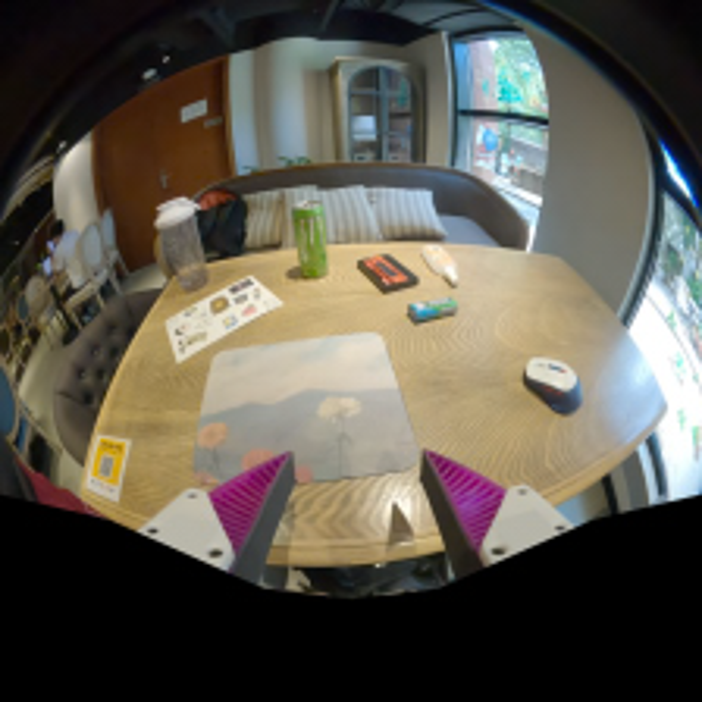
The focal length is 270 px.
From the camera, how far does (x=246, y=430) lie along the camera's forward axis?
11.78 inches

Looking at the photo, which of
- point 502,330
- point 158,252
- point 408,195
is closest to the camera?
point 502,330

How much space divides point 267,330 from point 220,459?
0.222 m

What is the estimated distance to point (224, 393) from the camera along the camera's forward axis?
339mm

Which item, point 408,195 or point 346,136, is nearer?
point 408,195

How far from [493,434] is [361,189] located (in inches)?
54.50

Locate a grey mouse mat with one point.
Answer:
[305, 402]

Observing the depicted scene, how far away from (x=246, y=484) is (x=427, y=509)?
0.652ft

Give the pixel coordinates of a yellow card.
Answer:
(108, 465)

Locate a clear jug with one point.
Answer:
(183,242)

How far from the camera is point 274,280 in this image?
1.772ft

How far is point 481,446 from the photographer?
10.84 inches

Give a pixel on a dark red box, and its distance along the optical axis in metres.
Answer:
(387, 274), 0.510 metres

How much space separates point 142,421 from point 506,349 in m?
0.563

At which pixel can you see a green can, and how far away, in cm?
(308, 239), 47.5 cm

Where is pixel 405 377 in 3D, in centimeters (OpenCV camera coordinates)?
(7.1, 3.6, 35.3)

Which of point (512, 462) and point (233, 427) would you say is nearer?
point (512, 462)

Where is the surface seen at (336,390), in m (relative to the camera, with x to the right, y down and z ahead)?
(-0.018, 0.050, 0.340)

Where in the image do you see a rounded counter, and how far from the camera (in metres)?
[471,377], 0.347 metres

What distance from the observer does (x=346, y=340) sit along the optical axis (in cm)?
40.4

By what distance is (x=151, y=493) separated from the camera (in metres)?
0.229

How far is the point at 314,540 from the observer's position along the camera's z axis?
21.3 cm

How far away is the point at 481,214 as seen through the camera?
125.5 cm
